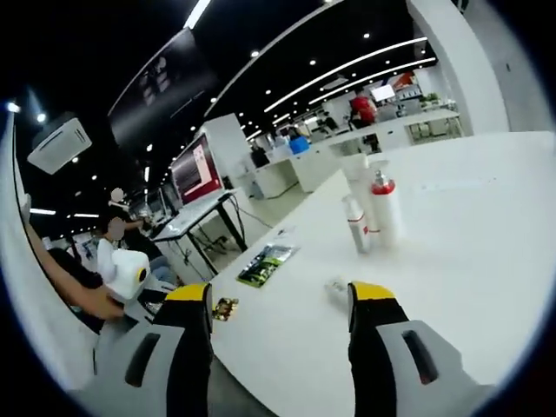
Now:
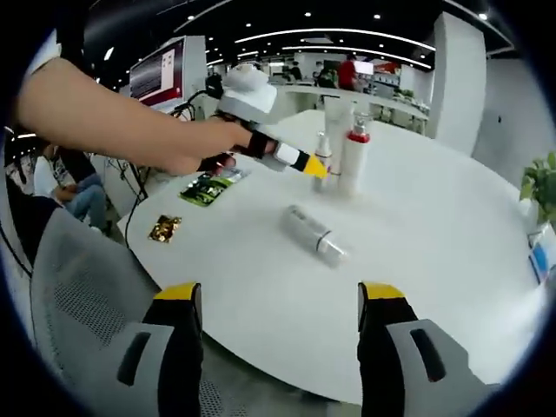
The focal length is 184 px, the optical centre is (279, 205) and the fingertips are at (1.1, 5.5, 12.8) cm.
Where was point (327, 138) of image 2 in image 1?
[353, 201]
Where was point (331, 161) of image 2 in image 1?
[365, 221]
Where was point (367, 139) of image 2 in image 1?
[390, 188]
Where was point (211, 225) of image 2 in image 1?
[265, 305]
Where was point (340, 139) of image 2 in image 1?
[367, 196]
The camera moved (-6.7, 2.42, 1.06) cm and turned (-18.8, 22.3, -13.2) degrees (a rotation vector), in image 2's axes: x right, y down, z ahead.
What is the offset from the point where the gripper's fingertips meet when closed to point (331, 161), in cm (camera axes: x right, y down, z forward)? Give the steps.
Same point in image 1: (365, 221)
Lens distortion: too large to triangulate
Estimated depth ≈ 32.8 cm
Right of the camera ≈ 9.6 cm
Down from the camera ≈ -8.2 cm
From the fingertips = (right, down, depth) − fingertips = (9.6, -8.2, 32.8) − (1.1, 5.5, 12.8) = (8.5, -13.7, 20.0) cm
Would closing now pinch that exact spot? no
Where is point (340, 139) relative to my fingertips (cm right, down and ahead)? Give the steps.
Same point in image 1: (367, 196)
Lens distortion: small
With the camera's turn undone = (367, 196) rotated by (18.8, -22.3, 13.2) degrees = (299, 148)
Parallax in x = 299 − 340 = -41 px
Pixels from centre = 299 − 279 = 20 px
Depth = (focal length × move right − pixels from centre × move ahead) / parallax = (184 × (-6.7) − 20 × 1.06) / (-41) = (-1232.8 − 21.2) / (-41) = -1254 / (-41) = 30.6 cm
Right of the camera ≈ 11.0 cm
Down from the camera ≈ -11.9 cm
From the fingertips = (right, down, depth) − fingertips = (11.0, -11.9, 30.6) − (1.1, 5.5, 12.8) = (9.9, -17.4, 17.8) cm
Would closing now pinch that exact spot? no
